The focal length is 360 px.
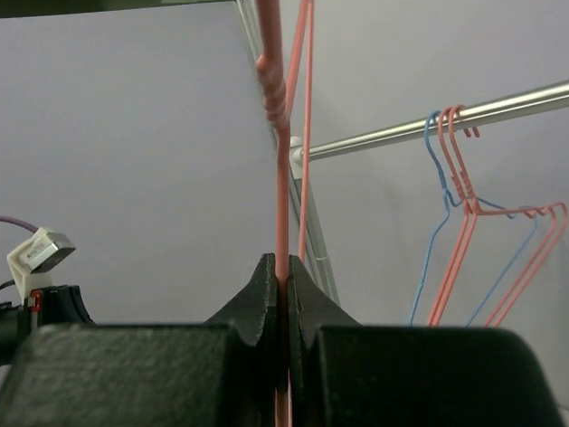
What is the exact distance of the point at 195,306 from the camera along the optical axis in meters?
0.85

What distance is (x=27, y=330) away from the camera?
342 millimetres

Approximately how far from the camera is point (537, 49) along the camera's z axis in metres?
0.46

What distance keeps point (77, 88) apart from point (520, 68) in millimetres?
787

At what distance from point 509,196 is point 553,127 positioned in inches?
4.57

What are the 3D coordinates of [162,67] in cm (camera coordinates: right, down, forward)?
(-27.9, -33.4, 80.9)

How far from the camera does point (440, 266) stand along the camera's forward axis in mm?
687

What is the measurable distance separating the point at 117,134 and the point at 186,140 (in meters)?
0.15

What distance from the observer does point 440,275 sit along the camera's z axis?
0.69m

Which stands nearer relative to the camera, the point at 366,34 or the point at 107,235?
the point at 366,34

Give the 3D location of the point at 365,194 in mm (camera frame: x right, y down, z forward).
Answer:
(182, -41, 791)

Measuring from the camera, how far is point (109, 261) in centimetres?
75.3

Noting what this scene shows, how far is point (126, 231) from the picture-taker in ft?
2.53

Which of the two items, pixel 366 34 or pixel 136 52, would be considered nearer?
pixel 366 34

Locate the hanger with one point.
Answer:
(280, 205)

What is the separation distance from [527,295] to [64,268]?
85.1 centimetres

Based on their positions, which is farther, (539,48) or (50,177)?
(50,177)

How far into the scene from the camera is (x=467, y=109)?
1.043ft
